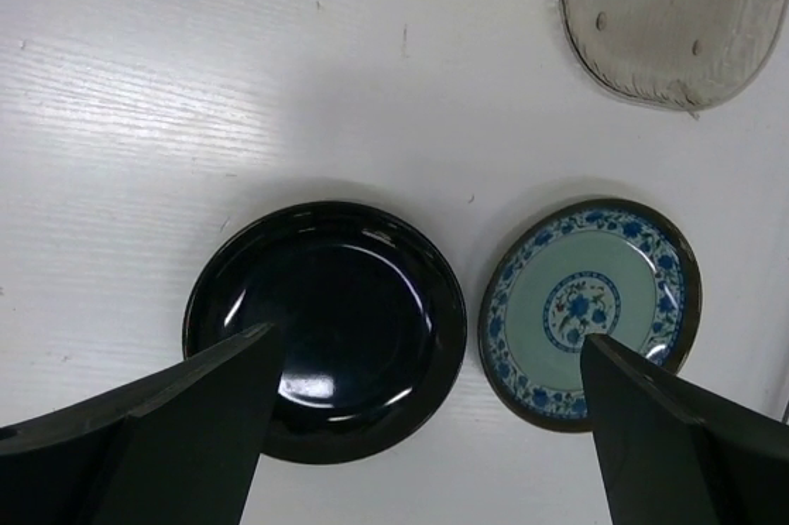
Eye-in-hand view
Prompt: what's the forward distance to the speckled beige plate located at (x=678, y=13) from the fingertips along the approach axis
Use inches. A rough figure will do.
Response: 10 in.

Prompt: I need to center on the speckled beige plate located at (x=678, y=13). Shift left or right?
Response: Right.

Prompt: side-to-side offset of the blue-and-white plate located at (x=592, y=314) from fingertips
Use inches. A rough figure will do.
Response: Right by 4 in.

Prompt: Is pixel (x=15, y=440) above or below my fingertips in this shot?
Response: Below.

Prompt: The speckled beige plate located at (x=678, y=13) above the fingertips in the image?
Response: Yes.

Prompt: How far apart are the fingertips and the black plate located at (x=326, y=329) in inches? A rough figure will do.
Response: 7 in.

